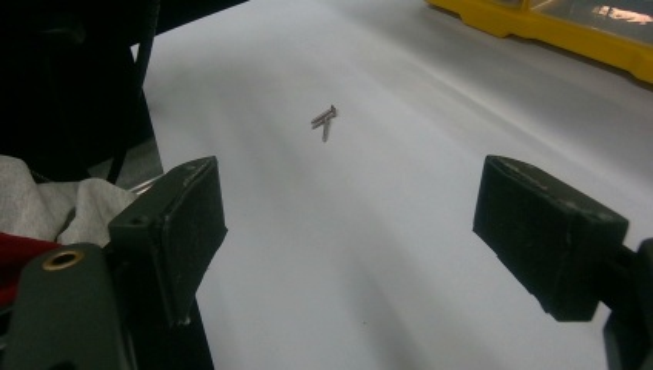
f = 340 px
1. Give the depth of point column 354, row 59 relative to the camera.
roughly 13.6 inches
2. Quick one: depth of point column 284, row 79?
roughly 13.6 inches
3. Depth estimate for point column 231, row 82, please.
roughly 14.2 inches
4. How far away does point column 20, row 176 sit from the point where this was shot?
roughly 9.8 inches
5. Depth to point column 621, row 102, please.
roughly 9.1 inches
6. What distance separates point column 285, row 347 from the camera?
roughly 6.5 inches
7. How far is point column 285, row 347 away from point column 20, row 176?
roughly 9.5 inches
